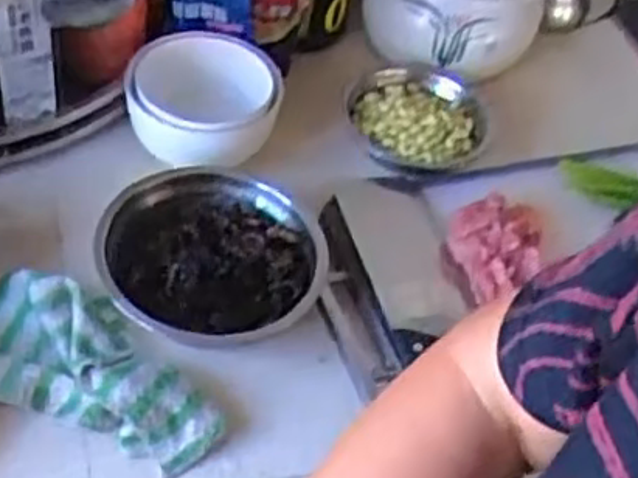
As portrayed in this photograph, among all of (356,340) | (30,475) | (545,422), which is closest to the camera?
(545,422)

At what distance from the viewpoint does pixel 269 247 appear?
0.70 m

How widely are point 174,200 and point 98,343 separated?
0.14 metres

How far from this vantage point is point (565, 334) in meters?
0.38

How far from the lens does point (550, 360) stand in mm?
392

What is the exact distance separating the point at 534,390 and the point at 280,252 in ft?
1.07

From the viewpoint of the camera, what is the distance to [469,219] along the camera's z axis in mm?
757

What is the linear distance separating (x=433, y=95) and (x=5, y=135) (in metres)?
0.40

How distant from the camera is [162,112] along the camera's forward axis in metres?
0.74

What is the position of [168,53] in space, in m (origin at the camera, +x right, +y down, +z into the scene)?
(-0.134, -0.165, 0.805)

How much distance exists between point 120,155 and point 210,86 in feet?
0.34

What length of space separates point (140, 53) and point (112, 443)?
13.78 inches

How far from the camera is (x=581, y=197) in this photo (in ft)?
2.66

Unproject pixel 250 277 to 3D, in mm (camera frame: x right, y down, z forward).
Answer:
(-53, 29, 700)

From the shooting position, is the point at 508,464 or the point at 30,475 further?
the point at 30,475

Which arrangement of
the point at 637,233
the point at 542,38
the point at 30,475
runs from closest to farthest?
the point at 637,233
the point at 30,475
the point at 542,38

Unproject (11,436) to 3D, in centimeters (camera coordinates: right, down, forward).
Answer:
(-21.1, 13.6, 60.5)

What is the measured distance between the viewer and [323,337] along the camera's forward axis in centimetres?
70.3

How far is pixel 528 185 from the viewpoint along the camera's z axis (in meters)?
0.82

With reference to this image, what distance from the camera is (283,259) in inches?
27.83

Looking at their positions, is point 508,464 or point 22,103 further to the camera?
point 22,103

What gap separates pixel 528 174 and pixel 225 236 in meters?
0.29

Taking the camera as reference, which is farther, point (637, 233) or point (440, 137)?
point (440, 137)
